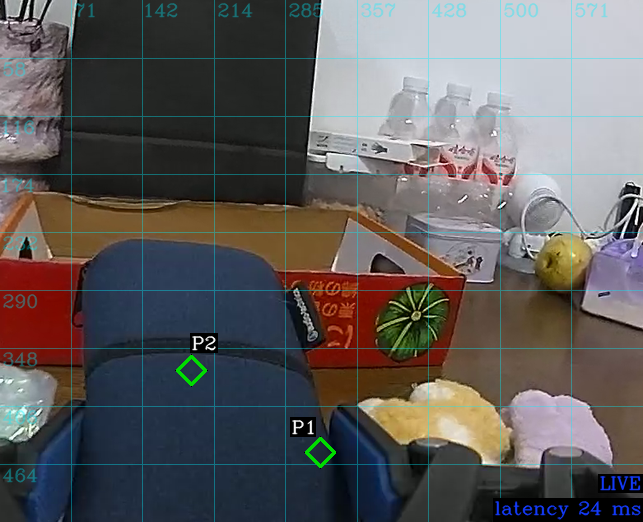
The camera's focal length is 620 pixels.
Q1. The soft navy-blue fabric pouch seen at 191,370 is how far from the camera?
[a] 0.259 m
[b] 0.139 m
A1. [b] 0.139 m

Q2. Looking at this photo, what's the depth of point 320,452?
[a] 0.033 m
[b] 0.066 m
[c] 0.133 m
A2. [c] 0.133 m

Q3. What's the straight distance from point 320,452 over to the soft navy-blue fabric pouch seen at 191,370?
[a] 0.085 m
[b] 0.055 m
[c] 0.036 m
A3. [c] 0.036 m

